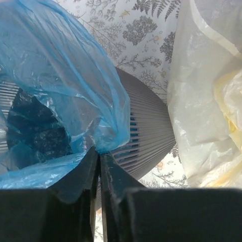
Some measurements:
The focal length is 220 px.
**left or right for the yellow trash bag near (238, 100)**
right

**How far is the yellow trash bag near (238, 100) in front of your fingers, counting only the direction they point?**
approx. 11.2 cm

